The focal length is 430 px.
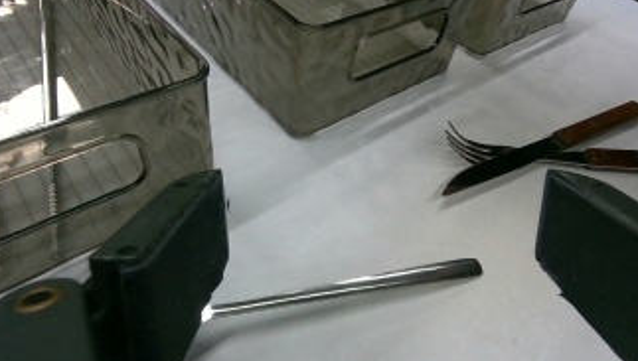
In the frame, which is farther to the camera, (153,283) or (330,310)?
(330,310)

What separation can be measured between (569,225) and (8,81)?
1.012 feet

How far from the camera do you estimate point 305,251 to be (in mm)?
212

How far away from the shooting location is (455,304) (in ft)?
0.657

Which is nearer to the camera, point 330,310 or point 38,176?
point 330,310

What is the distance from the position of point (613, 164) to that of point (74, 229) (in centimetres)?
30.3

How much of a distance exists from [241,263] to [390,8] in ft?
0.499

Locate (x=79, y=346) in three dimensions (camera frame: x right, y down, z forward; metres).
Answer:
(-0.029, 0.020, 0.055)

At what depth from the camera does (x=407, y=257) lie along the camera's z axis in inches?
8.45

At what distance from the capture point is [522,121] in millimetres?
296

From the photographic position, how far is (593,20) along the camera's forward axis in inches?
16.33

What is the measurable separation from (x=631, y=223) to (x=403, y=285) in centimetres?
14.1

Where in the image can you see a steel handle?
(346, 287)

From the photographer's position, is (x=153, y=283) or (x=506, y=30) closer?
(x=153, y=283)

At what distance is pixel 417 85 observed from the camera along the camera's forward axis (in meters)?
0.311

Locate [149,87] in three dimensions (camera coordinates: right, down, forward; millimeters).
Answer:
(-99, -55, 258)

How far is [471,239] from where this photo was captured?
22.5 cm

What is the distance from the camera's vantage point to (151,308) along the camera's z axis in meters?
0.067
